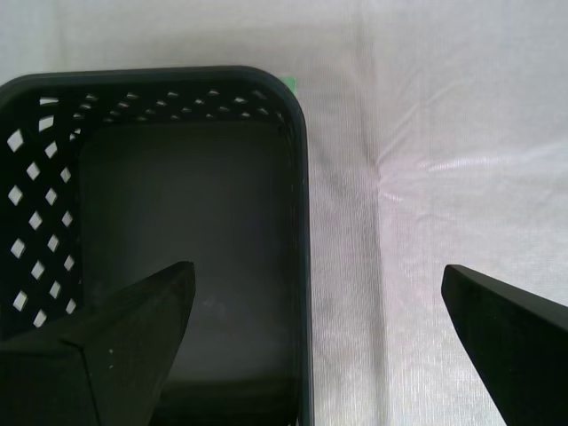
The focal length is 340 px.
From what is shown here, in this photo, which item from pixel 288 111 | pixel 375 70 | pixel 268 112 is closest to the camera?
pixel 288 111

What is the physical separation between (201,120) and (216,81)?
0.050 m

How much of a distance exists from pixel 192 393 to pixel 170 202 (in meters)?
0.109

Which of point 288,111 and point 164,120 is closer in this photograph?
point 288,111

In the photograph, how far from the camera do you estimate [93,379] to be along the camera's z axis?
2.38 inches

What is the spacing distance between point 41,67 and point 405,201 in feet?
0.715

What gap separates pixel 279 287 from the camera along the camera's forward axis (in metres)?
0.192

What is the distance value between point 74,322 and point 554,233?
0.733ft

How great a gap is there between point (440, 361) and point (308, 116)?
0.155 metres

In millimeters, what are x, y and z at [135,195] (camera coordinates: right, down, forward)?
(-87, -11, 193)

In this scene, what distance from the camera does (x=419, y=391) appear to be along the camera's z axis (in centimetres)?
19.3

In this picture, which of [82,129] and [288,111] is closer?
[288,111]

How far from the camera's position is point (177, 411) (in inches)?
7.71

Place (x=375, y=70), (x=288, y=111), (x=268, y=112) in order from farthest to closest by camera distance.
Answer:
(x=375, y=70)
(x=268, y=112)
(x=288, y=111)

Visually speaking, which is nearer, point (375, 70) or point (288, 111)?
point (288, 111)

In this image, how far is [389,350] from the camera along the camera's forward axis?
19.3 centimetres

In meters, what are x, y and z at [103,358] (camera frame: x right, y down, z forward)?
(-0.034, 0.026, 0.063)

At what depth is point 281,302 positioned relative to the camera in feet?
0.631

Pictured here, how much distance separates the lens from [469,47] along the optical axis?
185 mm

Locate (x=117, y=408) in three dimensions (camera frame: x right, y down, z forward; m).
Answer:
(-0.034, 0.038, 0.068)

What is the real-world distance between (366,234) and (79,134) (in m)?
0.166

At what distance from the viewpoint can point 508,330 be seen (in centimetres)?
7.8

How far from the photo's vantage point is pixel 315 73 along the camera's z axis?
0.189m
